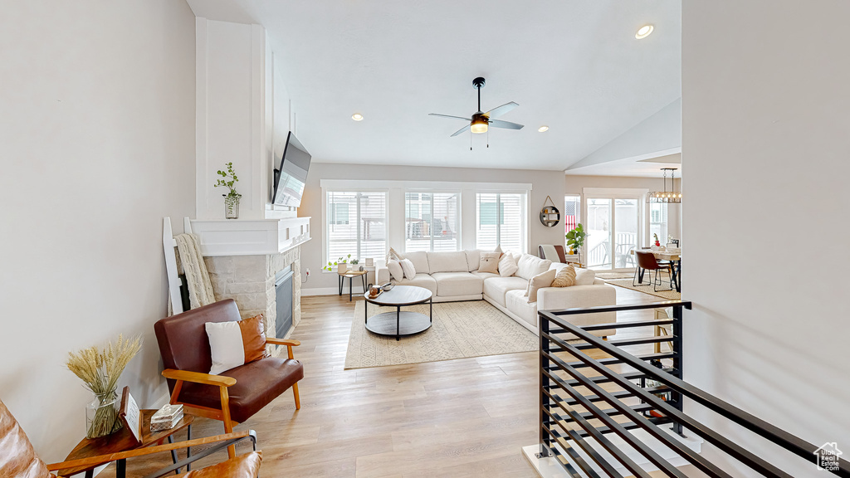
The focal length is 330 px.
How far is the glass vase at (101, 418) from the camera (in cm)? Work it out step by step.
Edge pixels: (98, 395), (98, 438)
Physical size ≈ 19.4 cm
Apparent size = 438 - 395 = 43 px
Depth = focal length × physical size / apparent size = 330 × 19.4 / 43 = 148.9 cm
